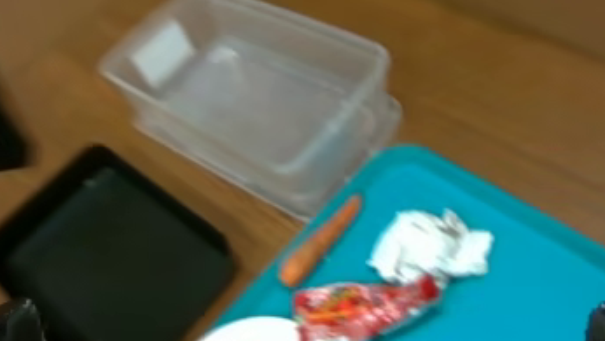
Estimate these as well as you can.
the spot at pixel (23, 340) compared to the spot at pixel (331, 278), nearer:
spot at pixel (23, 340)
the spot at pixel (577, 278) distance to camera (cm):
50.9
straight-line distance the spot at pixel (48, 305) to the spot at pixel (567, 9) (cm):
66.5
